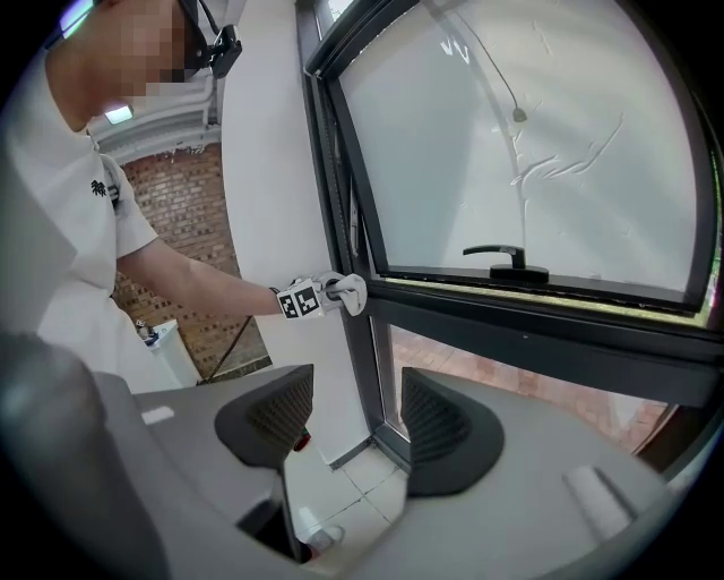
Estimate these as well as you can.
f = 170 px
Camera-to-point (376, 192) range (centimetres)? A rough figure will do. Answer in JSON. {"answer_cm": 46}
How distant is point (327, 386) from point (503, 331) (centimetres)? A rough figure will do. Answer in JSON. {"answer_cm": 57}
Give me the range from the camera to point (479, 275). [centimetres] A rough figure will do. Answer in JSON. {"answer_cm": 30}
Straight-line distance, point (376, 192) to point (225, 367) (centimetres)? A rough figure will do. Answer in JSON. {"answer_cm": 191}
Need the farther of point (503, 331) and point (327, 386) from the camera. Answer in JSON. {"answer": "point (327, 386)"}
